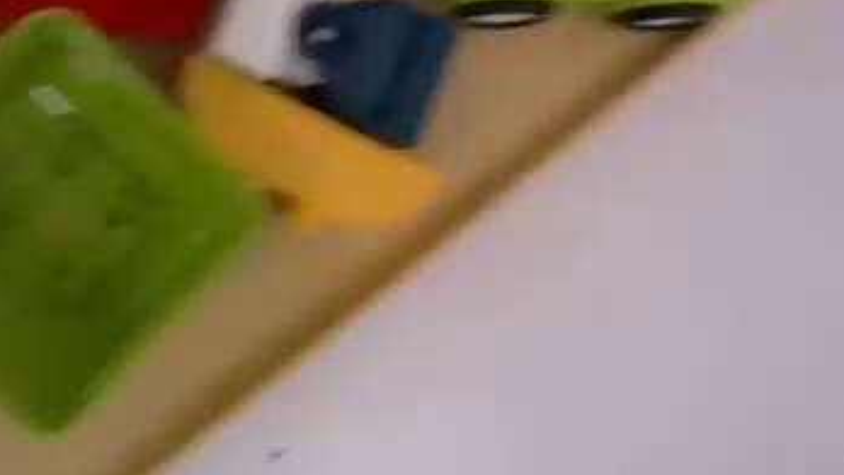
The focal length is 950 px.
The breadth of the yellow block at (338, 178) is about 1.9 cm.
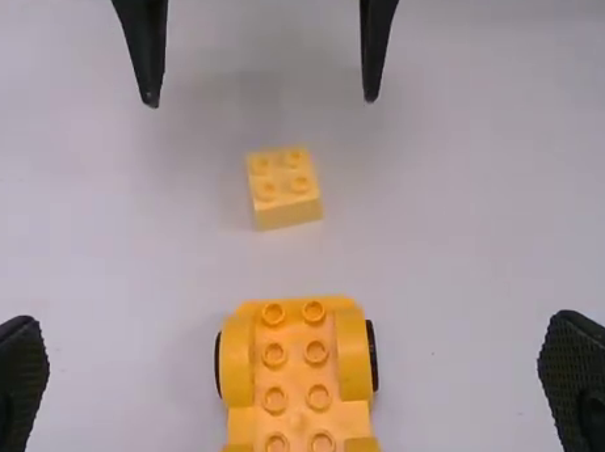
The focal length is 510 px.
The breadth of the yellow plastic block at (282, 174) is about 3.2 cm.
